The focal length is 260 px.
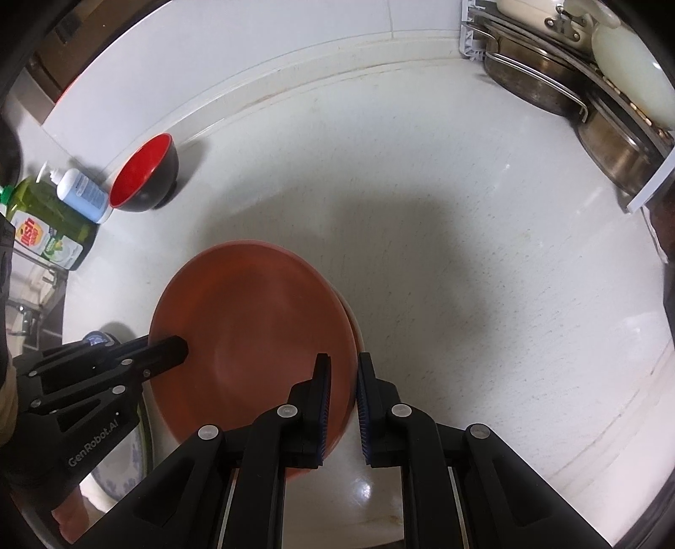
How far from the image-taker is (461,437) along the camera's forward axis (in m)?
0.066

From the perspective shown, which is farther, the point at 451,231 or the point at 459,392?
the point at 451,231

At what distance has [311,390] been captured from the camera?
8.8 cm

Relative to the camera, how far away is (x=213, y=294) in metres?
0.145

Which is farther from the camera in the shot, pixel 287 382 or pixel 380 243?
pixel 380 243

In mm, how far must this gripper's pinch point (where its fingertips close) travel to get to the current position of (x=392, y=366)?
53

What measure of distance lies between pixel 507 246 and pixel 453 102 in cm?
21.4

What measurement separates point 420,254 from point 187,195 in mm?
274

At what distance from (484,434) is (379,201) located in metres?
0.191

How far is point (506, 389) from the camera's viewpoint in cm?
14.7

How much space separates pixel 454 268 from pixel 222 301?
0.162 m

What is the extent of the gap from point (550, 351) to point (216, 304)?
0.786 ft

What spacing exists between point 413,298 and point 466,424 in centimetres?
9.8

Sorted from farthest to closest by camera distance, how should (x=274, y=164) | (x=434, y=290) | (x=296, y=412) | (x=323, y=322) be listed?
(x=274, y=164) → (x=434, y=290) → (x=323, y=322) → (x=296, y=412)

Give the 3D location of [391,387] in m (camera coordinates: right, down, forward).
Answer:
(0.019, 0.035, 0.091)

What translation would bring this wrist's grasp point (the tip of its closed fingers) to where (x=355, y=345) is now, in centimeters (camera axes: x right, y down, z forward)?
(0.5, -1.3, -1.6)

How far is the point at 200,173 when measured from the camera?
273 mm

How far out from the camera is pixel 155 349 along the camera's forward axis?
11.3cm

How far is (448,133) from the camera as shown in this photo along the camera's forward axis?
0.740ft

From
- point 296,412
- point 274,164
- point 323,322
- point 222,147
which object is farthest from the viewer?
point 222,147

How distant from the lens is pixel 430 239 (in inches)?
7.54

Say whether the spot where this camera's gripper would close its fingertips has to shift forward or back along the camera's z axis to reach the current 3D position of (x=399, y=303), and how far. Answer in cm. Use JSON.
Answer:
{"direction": "forward", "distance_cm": 5.1}

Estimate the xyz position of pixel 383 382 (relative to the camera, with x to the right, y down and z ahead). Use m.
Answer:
(0.016, 0.035, 0.093)

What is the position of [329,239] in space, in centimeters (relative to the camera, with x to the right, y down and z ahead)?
(-1.0, -4.2, 20.6)

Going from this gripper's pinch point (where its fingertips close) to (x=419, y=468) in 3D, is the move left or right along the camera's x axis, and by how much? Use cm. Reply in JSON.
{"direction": "right", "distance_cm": 1.9}

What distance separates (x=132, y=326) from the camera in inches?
8.72

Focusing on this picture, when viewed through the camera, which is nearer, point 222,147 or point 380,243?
point 380,243
